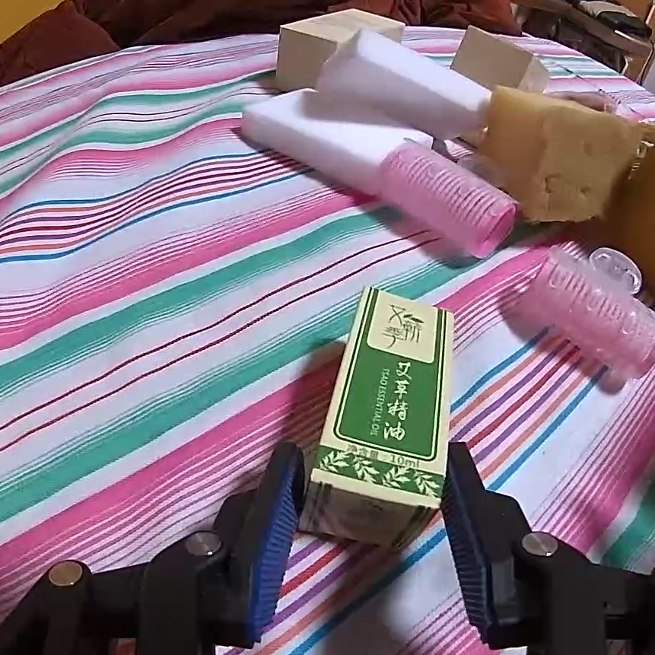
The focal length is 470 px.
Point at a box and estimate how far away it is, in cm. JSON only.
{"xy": [377, 465], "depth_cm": 9.9}
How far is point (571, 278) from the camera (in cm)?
17.4
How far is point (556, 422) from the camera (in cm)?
16.1
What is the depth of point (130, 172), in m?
0.21
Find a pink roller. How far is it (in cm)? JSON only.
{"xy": [437, 191], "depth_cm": 20.2}
